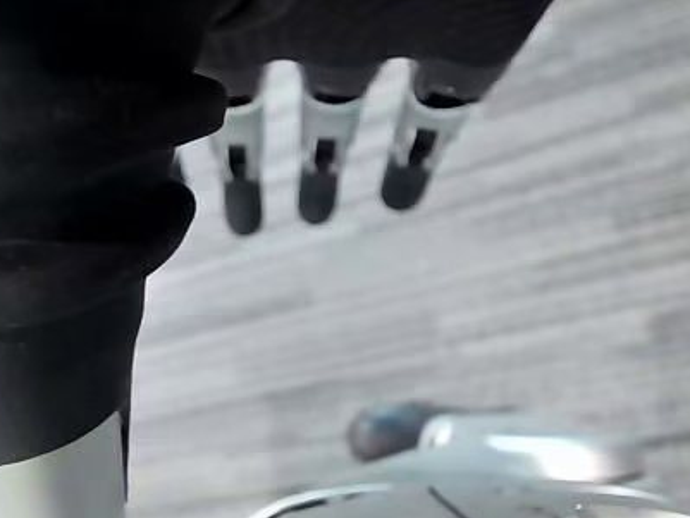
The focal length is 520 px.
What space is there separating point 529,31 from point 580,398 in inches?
18.96

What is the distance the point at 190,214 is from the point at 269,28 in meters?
0.040

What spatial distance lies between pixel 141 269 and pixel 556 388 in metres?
0.523

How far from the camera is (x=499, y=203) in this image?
575 mm

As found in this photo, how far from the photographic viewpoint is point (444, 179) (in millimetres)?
594

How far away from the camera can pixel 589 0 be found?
60.6 centimetres

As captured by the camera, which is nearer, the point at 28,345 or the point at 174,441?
the point at 28,345

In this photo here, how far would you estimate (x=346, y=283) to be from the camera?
0.591 m

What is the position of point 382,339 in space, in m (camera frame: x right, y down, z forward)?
(0.040, 0.088, 0.567)

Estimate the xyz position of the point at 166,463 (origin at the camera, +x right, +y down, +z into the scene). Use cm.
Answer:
(-21.2, 24.3, 58.9)

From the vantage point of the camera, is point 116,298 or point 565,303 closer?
point 116,298

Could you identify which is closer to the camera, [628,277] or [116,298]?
[116,298]

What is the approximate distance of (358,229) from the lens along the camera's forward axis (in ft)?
1.974

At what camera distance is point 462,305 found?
1.831ft

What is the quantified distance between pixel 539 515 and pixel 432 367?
37.5 centimetres

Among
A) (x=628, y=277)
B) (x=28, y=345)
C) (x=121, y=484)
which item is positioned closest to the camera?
(x=28, y=345)

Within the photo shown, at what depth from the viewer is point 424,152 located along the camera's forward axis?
17.2 cm

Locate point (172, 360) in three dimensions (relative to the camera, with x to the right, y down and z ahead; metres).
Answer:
(-0.212, 0.125, 0.617)

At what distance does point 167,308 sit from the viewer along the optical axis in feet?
2.082

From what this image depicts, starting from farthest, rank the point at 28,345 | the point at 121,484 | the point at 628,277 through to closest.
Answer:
the point at 628,277 → the point at 121,484 → the point at 28,345

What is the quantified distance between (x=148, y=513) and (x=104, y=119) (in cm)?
64.8

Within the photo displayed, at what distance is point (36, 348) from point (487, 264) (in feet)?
1.754

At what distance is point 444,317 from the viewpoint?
559 mm
